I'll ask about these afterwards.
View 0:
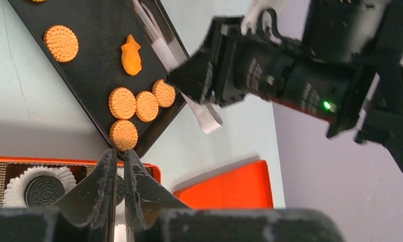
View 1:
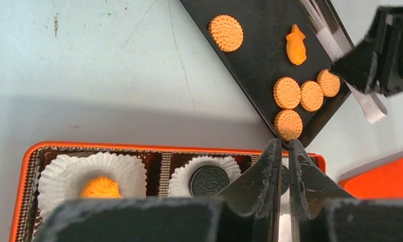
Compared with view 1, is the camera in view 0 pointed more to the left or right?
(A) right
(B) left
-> A
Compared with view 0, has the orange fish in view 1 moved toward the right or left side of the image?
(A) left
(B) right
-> B
